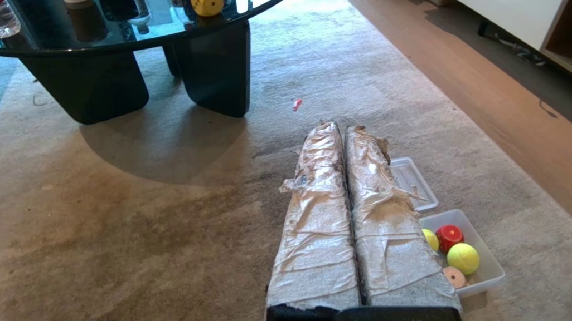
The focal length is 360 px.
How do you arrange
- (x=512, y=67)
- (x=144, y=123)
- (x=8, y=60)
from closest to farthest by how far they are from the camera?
(x=144, y=123) < (x=512, y=67) < (x=8, y=60)

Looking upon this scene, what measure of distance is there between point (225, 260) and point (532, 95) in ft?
3.961

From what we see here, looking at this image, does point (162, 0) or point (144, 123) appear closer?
point (162, 0)

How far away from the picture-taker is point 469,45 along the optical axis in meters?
1.513

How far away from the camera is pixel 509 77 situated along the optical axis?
1.327 meters

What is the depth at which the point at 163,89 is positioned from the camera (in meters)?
1.368

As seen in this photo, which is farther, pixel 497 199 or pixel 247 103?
pixel 247 103

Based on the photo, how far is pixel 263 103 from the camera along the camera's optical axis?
1.275m

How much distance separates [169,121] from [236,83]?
29.3 centimetres

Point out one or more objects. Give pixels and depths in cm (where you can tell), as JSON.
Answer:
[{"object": "beige die", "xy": [454, 276]}, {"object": "red die", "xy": [448, 236], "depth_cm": 79.9}, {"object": "clear box", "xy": [489, 270]}]

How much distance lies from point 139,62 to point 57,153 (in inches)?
21.17

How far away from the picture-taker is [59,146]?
1.174m

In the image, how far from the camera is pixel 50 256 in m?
0.891

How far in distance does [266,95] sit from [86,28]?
2.126 feet

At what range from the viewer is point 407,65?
1.414 metres

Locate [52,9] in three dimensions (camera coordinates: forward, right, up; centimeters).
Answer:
(83.0, -52.2, 33.9)

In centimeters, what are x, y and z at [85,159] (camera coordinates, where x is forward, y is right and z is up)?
(112.1, -60.6, 0.2)

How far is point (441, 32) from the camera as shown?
1606mm
